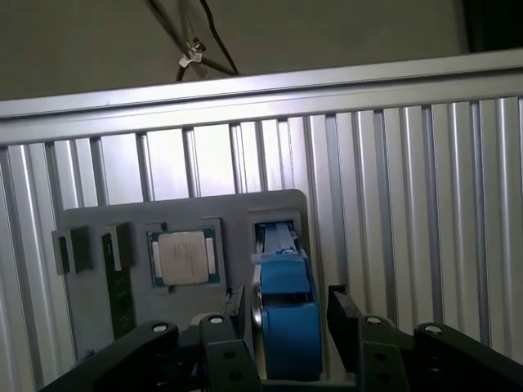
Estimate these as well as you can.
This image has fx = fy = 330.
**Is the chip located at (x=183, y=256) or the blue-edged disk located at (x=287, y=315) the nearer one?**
blue-edged disk

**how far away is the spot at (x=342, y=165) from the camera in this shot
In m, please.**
0.269

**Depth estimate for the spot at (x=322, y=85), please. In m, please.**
0.265

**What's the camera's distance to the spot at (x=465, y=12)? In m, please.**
0.966

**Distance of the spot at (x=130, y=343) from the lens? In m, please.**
0.094

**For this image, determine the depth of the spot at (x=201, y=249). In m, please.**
0.251

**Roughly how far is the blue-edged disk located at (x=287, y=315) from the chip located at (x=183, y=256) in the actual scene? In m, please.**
0.151

